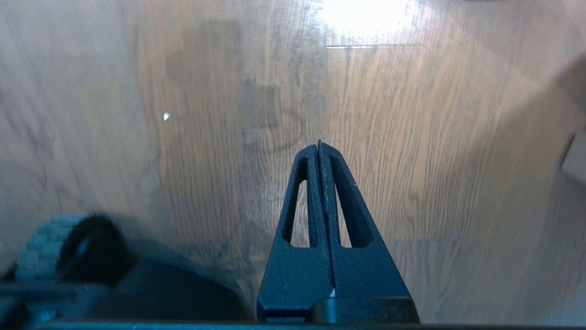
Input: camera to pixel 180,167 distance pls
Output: 0.440 meters
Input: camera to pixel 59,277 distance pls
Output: 0.356 meters
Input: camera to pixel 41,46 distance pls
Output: 0.371 meters
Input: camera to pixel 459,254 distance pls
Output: 0.517 meters
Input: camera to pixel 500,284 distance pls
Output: 0.551 meters
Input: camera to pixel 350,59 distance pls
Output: 0.377 meters
